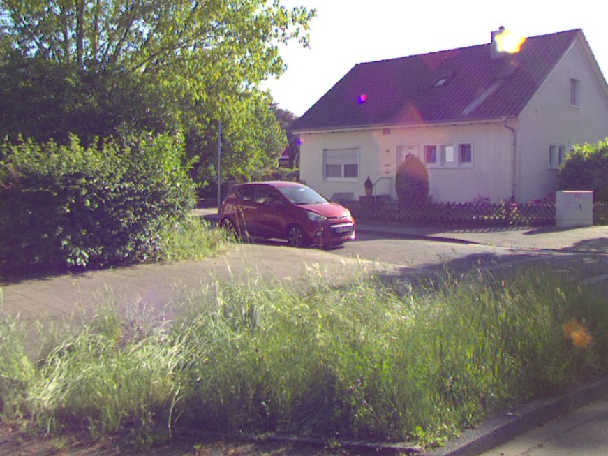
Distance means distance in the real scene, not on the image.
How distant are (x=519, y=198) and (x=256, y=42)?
481 inches

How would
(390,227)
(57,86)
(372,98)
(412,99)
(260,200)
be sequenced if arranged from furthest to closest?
(372,98), (412,99), (390,227), (260,200), (57,86)

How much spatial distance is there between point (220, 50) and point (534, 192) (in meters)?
13.9

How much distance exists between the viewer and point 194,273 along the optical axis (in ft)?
32.8

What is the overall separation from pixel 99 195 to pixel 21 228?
3.83 feet

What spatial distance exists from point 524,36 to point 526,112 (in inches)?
220

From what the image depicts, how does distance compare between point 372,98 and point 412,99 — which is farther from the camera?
point 372,98

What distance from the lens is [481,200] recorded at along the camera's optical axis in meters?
26.1

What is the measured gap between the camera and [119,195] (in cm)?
992

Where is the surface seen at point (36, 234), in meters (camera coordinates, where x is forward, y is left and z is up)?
(9.13, 3.64, -0.09)

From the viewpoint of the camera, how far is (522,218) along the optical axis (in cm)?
2179

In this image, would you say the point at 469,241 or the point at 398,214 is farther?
the point at 398,214

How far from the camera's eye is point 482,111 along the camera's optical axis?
25.3 metres

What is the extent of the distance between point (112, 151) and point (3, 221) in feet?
11.7

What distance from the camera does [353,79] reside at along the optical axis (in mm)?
33759

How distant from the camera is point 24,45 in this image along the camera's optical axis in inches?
603

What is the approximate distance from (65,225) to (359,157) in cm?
2158

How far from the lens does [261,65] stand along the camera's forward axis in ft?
55.2

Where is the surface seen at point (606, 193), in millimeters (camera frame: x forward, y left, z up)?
(24708, -10135, 1163)

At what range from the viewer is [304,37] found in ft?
46.9

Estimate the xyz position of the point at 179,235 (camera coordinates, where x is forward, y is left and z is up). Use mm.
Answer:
(12202, 2241, -130)

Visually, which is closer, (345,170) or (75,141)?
(75,141)

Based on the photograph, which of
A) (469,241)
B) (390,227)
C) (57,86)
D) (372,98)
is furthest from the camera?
(372,98)
